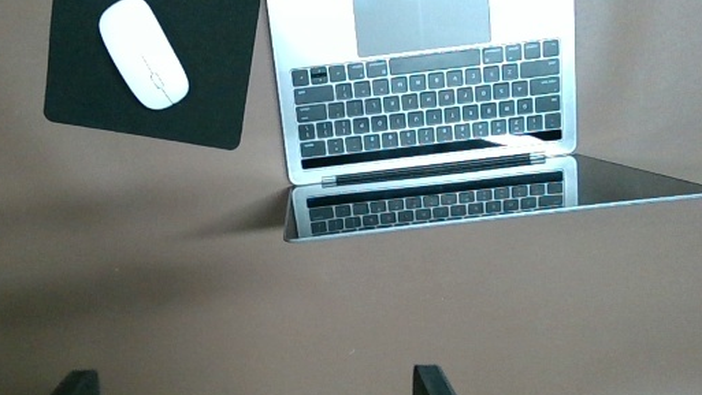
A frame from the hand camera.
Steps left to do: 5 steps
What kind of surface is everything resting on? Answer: A plain brownish tabletop
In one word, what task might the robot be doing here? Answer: Tidying
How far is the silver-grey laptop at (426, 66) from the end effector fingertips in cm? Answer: roughly 43.5 cm
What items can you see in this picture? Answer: A laptop, a mouse and a mouse pad
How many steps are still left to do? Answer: 5 steps
